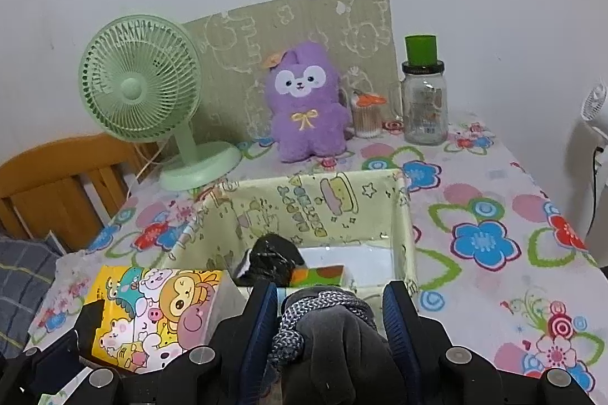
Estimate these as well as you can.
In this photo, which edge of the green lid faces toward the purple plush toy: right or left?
Left.
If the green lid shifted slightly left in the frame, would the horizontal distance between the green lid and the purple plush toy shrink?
Yes.
